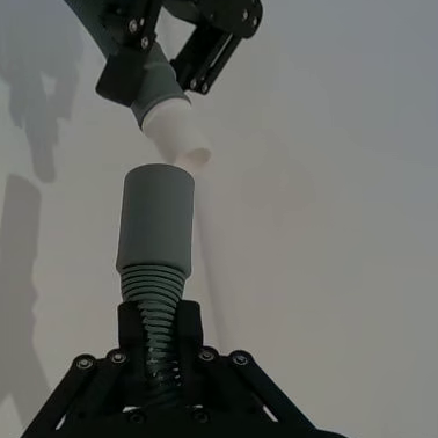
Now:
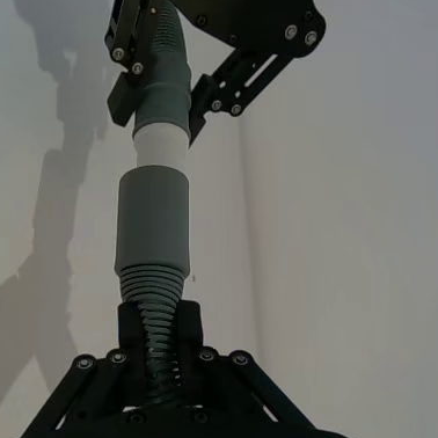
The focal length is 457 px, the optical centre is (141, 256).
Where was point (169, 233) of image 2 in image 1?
moved
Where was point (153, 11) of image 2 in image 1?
moved
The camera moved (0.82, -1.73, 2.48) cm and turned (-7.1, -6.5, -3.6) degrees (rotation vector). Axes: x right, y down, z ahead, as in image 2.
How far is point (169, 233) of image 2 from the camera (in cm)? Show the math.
Same point in image 1: it moved, so can't triangulate
Depth by eye ≈ 17.4 cm
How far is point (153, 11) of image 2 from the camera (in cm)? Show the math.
Same point in image 1: it moved, so can't triangulate
Depth by eye ≈ 17.5 cm
